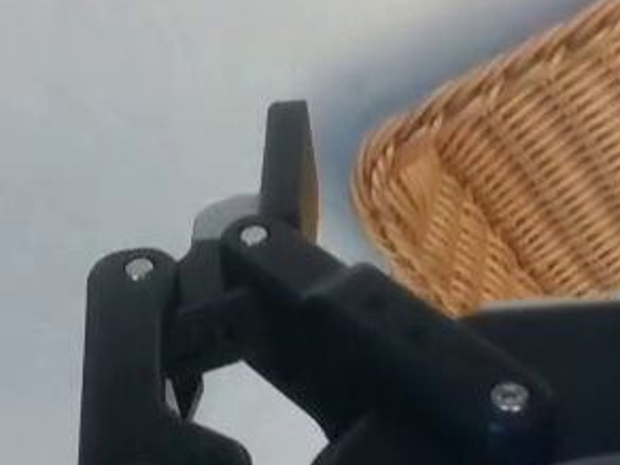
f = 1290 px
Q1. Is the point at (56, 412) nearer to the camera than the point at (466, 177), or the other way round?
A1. the point at (466, 177)

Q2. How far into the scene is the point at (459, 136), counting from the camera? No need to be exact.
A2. around 53 cm

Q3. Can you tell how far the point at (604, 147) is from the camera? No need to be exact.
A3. around 53 cm

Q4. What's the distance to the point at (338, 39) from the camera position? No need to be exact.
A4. around 51 cm

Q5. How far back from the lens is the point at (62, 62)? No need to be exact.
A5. around 53 cm

